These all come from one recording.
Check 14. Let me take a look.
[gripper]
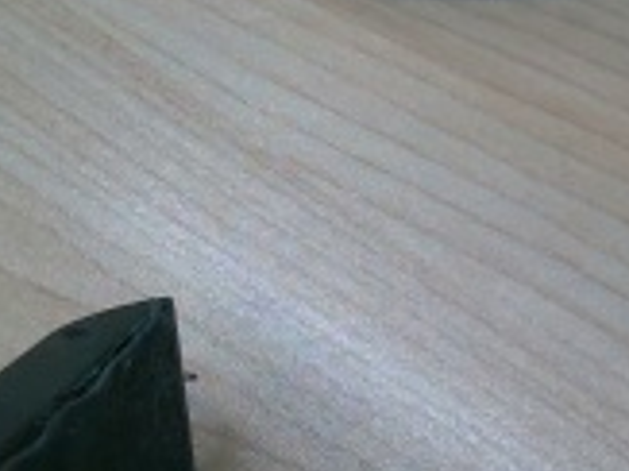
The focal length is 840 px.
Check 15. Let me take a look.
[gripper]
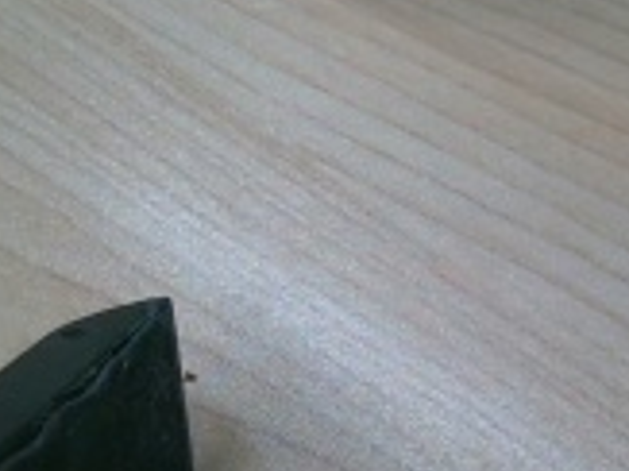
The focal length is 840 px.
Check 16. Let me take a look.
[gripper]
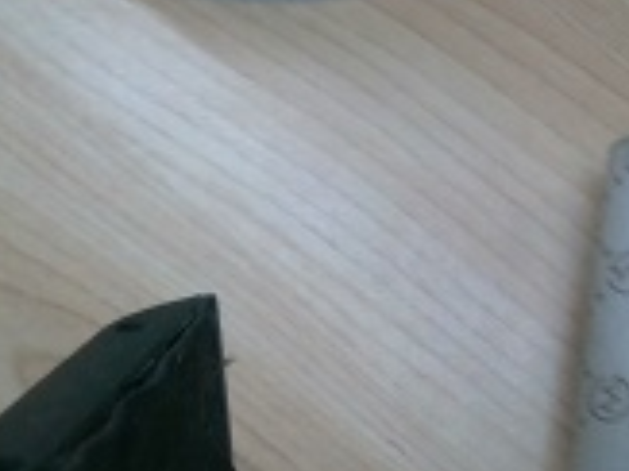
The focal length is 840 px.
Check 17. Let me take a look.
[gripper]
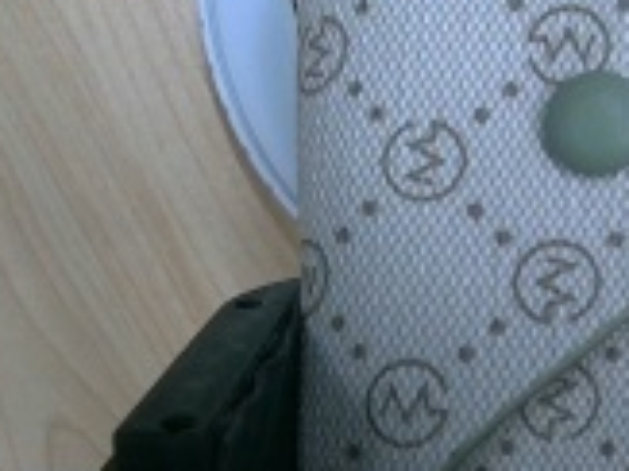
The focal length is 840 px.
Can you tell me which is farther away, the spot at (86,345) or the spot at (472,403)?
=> The spot at (86,345).
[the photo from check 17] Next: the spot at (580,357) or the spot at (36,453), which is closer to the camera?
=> That's the spot at (580,357).
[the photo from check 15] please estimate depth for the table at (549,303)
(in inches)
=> It's roughly 4.0 inches from the lens.
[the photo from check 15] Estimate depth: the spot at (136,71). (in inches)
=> Looks like 5.4 inches.
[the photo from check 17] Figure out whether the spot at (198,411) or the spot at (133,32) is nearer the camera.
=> That would be the spot at (198,411).
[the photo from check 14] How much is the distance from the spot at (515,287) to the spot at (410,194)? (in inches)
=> Straight line: 0.8 inches.
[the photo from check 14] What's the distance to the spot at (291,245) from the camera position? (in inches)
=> About 4.5 inches from the camera.
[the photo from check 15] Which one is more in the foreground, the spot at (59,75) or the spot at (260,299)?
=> The spot at (260,299) is the nearer one.
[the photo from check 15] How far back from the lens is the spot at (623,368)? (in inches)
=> The depth is 3.8 inches.
